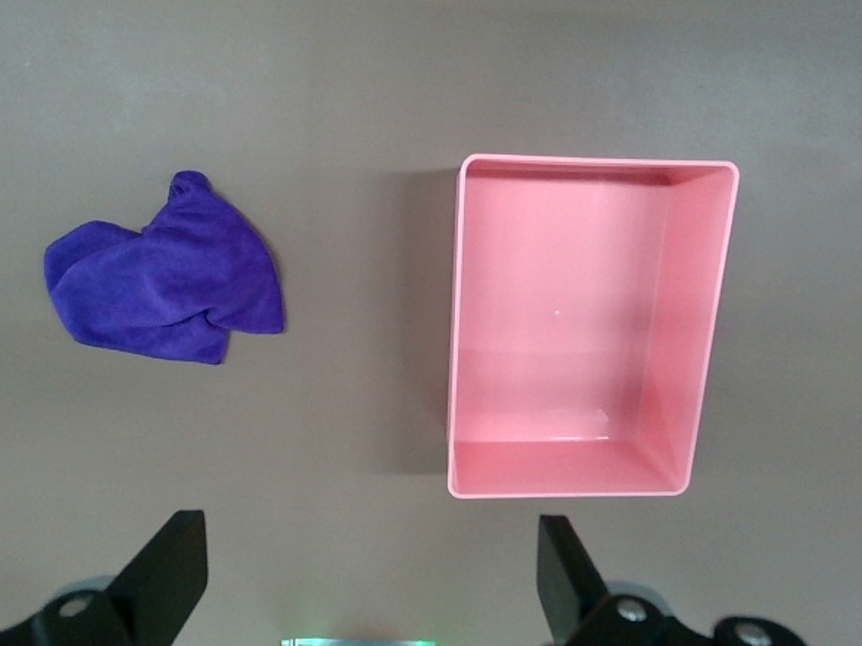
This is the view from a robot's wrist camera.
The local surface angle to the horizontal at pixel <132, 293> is 19 degrees.
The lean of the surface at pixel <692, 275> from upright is 1 degree.
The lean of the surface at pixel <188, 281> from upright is 86 degrees.
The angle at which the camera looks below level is 74 degrees.
